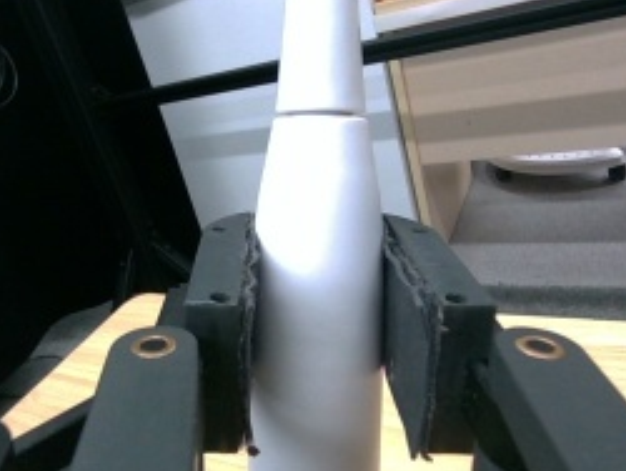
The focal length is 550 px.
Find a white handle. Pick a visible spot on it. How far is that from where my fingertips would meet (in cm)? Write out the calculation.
Where the fingertips would meet: pixel (312, 256), depth ≈ 11.2 cm
White handle: pixel (319, 301), depth ≈ 9.1 cm
Ahead = object depth − fingertip depth = 9.1 − 11.2 = -2.1 cm
Right of the fingertips ≈ 0.0 cm
Down from the fingertips ≈ 0.6 cm
Straight-line distance = √(ahead² + right² + down²) = √((-2.1)² + 0.0² + 0.6²) = 2.2 cm
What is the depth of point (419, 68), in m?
1.329
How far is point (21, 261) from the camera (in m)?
1.415
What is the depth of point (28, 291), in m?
1.432
